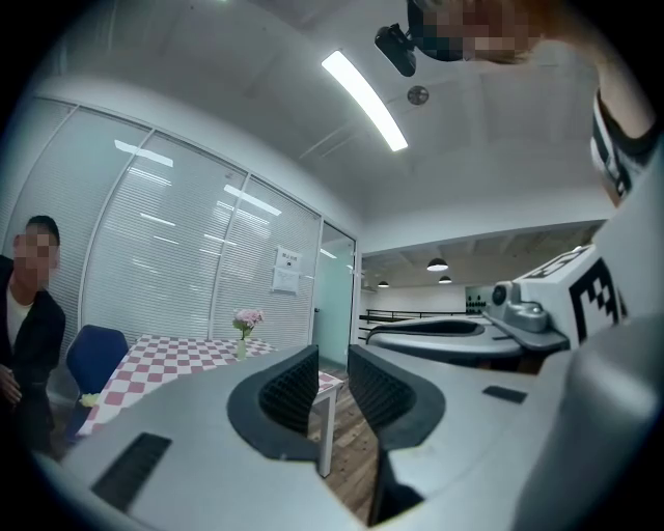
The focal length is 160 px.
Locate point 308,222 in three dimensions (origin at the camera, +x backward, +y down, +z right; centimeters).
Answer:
(-199.7, -59.1, -32.6)

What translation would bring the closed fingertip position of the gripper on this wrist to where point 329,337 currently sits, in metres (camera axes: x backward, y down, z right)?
(-2.255, 1.079, -0.071)

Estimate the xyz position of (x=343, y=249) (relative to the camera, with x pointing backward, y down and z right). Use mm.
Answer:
(-2664, -305, 183)

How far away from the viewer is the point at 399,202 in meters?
2.580

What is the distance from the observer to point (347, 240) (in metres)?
2.733

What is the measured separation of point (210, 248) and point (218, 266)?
0.167 metres

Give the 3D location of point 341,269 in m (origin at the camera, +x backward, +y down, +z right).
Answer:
(-2.575, 0.035, 0.141)

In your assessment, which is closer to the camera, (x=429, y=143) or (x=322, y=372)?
(x=322, y=372)

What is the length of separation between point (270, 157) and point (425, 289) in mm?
5380

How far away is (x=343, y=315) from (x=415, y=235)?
5.691 feet

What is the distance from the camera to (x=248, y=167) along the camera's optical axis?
1388 mm

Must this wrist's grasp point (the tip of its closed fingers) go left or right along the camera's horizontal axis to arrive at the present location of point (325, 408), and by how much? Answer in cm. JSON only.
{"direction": "left", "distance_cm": 5.1}

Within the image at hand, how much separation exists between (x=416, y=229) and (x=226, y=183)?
2.594 m

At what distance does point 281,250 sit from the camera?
5.435 ft

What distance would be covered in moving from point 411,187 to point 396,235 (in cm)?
98.3

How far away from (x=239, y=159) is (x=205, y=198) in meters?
0.590

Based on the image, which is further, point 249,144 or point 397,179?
point 397,179

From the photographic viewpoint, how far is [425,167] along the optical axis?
2304 mm

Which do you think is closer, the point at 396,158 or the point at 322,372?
the point at 322,372

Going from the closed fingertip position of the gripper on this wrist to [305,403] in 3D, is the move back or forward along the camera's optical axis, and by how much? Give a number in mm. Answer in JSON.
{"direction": "back", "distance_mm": 32}

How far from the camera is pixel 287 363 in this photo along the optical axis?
0.073 m

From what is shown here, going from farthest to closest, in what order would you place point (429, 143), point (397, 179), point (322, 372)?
point (397, 179) > point (429, 143) > point (322, 372)

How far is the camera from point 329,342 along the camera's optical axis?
2.362 m

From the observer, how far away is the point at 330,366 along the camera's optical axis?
7.626ft

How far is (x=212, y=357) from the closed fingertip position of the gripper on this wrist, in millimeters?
1088

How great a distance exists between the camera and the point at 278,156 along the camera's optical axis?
168.5cm

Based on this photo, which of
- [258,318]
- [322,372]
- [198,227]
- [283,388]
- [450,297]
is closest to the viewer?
[283,388]
